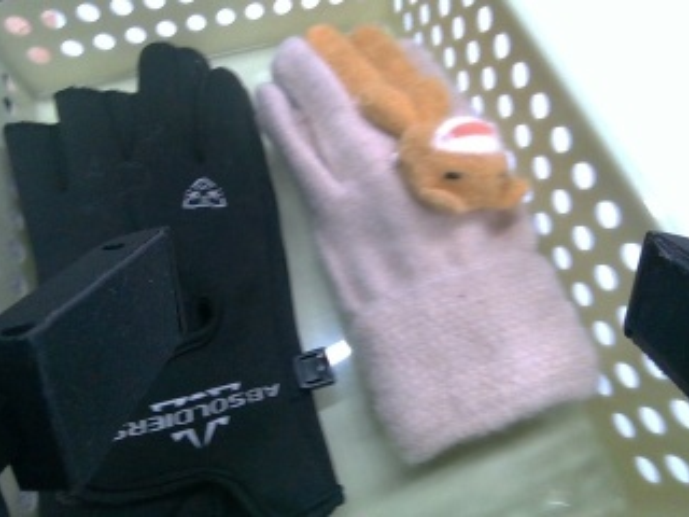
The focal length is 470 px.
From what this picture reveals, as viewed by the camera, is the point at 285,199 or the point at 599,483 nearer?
the point at 599,483

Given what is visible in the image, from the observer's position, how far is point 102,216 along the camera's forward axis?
175mm

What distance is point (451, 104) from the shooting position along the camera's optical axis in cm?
18.8

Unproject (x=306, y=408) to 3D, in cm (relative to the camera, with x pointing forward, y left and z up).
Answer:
(15.9, 1.2, -5.1)

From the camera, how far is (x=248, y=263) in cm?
17.4

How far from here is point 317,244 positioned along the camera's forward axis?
0.188m

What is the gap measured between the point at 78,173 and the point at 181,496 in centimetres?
12.3

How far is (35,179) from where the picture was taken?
7.37 inches

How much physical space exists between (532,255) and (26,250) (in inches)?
7.71

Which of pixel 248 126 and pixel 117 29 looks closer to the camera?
pixel 248 126

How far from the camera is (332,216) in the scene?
18.1 centimetres

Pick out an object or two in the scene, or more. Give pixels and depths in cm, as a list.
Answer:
- pink glove (436,291): 15.6 cm
- black glove (186,216): 17.6 cm
- pale basket (584,184): 14.5 cm

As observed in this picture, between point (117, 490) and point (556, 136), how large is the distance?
176 mm

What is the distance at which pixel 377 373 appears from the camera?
15.6 centimetres

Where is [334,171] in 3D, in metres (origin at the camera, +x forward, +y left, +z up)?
(0.184, 0.004, 0.034)

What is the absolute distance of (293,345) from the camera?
0.171m

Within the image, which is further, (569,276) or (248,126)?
(248,126)

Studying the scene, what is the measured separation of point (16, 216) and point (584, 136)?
21.5cm
